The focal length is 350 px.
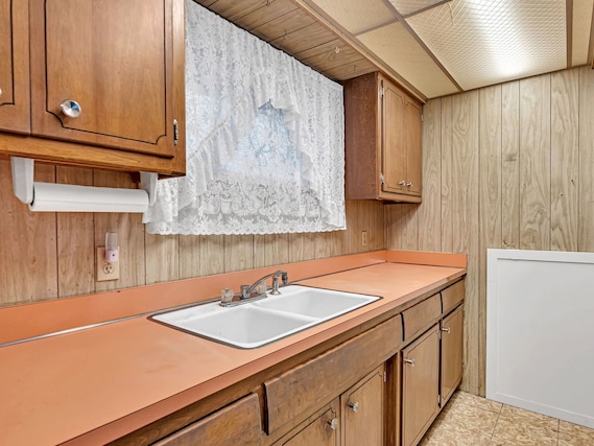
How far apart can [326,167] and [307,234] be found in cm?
42

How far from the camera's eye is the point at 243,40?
5.22ft

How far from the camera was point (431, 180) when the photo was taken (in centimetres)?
271

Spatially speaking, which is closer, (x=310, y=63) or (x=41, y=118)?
(x=41, y=118)

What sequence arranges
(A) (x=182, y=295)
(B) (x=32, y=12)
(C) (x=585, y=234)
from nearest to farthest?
1. (B) (x=32, y=12)
2. (A) (x=182, y=295)
3. (C) (x=585, y=234)

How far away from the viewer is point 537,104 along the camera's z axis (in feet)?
7.40

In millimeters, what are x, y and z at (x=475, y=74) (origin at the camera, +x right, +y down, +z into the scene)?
(1163, -966, 2235)

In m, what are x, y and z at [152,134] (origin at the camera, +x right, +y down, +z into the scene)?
(-0.41, -0.26, 1.02)

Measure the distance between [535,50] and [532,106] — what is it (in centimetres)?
47

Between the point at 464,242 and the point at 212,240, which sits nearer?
the point at 212,240

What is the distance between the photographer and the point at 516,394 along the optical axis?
2304 millimetres

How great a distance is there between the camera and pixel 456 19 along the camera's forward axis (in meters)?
1.62

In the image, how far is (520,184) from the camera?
2.32m

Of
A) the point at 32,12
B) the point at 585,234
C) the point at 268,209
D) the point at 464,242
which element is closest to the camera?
the point at 32,12

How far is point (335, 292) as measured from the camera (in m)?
1.71

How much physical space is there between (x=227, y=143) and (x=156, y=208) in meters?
0.43

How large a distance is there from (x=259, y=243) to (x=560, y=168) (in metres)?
1.97

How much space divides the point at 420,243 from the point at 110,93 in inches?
94.3

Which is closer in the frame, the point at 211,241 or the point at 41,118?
the point at 41,118

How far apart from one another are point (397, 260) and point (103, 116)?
241 cm

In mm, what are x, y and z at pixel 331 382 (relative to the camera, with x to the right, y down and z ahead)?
(116, 536, 1169)

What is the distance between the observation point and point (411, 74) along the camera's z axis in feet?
7.41

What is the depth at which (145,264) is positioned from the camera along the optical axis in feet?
4.44
